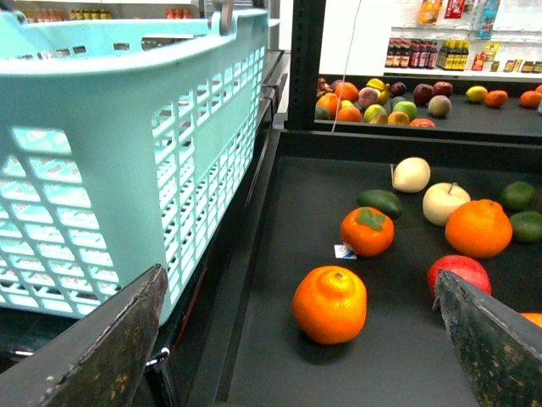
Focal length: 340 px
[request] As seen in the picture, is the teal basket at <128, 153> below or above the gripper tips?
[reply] The teal basket at <128, 153> appears above the gripper tips in the picture.
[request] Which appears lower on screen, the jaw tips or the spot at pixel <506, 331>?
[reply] The spot at pixel <506, 331> is lower in the 2D image.
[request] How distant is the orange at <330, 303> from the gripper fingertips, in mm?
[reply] Something like 325 millimeters.
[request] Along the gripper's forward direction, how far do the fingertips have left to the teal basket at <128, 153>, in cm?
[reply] Approx. 7.5 centimeters.
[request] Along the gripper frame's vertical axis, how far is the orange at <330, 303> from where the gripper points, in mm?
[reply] Go 235 millimeters down.
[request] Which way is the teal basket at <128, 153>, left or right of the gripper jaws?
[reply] That's left.
